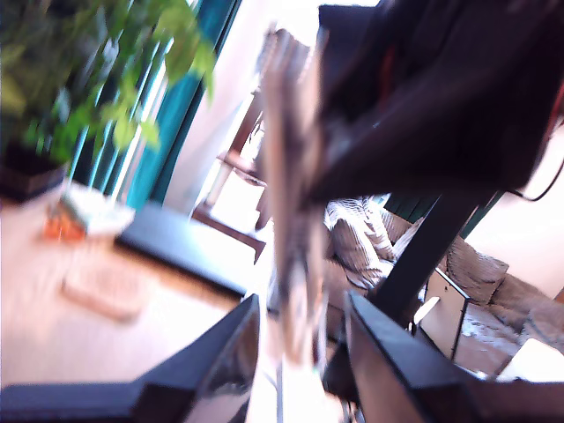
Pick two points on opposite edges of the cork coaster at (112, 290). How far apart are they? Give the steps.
Actual span: about 10.2 cm
Edges: (69, 270), (145, 304)
Apparent span = sqrt((145 - 69)^2 + (304 - 270)^2) = 83 px
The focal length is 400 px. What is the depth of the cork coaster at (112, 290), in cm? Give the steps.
Distance from the camera = focal length * actual span / apparent span = 400 * 10.2 / 83 = 49.2 cm
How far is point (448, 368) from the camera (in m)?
0.08
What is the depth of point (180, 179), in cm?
201.5
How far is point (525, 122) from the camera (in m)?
0.12
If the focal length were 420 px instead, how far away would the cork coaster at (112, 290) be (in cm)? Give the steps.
Distance from the camera = focal length * actual span / apparent span = 420 * 10.2 / 83 = 51.6 cm
